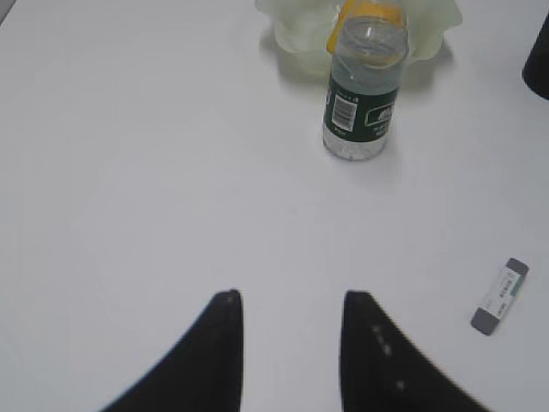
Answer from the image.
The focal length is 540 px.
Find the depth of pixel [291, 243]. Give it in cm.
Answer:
41.8 centimeters.
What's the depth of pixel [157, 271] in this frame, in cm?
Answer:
40.0 centimeters.
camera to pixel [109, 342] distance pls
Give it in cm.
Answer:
36.5 centimeters.
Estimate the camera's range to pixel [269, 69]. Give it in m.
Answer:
0.556 meters.
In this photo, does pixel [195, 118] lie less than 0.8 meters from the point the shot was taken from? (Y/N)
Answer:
Y.
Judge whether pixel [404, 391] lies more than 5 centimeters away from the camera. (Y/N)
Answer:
Y.
